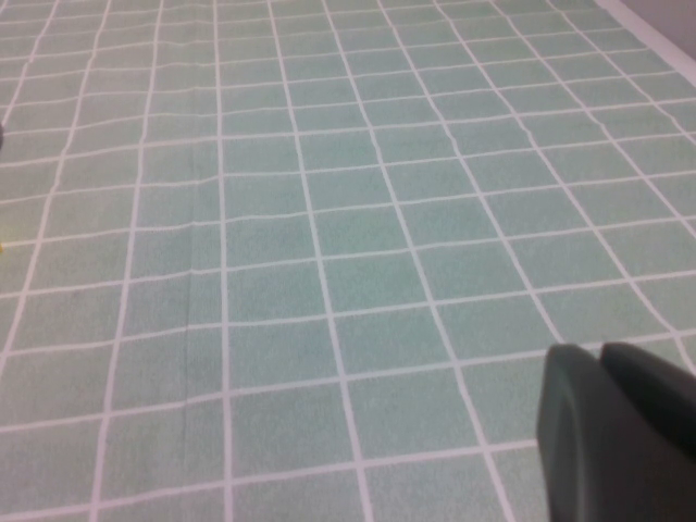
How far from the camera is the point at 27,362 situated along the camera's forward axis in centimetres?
29.5

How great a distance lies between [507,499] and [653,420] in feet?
0.54

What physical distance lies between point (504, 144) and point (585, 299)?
0.479 feet

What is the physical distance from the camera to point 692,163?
40.5 cm

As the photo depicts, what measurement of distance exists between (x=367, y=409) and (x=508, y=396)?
5.9cm

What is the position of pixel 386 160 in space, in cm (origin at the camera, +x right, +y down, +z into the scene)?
(2.5, -7.2, 41.5)

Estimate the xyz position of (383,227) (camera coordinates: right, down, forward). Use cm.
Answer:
(2.0, -2.6, 36.3)

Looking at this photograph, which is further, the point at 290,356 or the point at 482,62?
the point at 482,62

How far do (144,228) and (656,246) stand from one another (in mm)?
275

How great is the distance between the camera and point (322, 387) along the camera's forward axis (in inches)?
11.00

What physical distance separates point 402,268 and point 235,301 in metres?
0.09

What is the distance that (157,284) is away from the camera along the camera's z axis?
13.06 inches

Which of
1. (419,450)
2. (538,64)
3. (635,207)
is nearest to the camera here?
(419,450)

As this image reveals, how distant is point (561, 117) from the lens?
451 mm

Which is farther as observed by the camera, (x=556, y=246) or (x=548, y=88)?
(x=548, y=88)

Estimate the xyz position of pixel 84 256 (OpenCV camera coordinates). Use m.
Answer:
(-0.138, -0.010, 0.351)

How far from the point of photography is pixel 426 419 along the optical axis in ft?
0.88

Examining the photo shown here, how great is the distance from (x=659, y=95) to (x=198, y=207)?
33.3 centimetres

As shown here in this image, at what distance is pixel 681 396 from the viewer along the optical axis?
0.307ft

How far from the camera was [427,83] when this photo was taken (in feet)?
1.63

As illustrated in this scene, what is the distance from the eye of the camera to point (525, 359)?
0.29 meters

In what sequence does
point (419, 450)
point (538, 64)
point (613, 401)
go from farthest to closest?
point (538, 64)
point (419, 450)
point (613, 401)

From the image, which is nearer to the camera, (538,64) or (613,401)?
(613,401)
